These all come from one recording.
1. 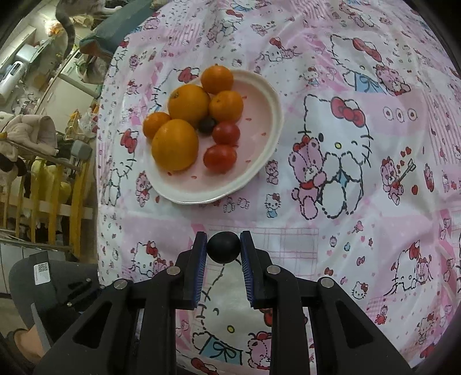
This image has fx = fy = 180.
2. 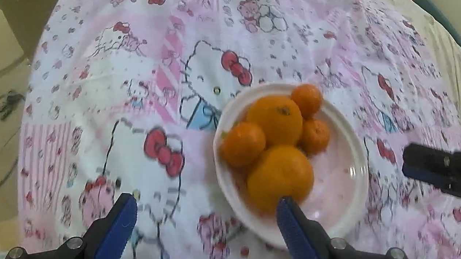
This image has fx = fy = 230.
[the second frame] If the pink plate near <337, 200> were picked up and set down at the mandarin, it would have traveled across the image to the left.
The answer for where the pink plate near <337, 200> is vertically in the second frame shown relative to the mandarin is down.
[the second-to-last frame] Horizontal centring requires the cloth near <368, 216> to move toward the left.
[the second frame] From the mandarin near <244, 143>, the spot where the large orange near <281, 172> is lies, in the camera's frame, 0.033 m to the right, 0.026 m down and 0.009 m back.
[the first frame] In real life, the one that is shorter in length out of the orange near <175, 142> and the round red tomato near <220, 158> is the round red tomato.
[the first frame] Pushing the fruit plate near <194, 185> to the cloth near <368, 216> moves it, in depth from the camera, closer
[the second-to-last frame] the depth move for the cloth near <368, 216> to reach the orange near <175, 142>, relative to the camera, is farther
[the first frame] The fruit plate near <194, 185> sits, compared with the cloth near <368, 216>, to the left in the photo.
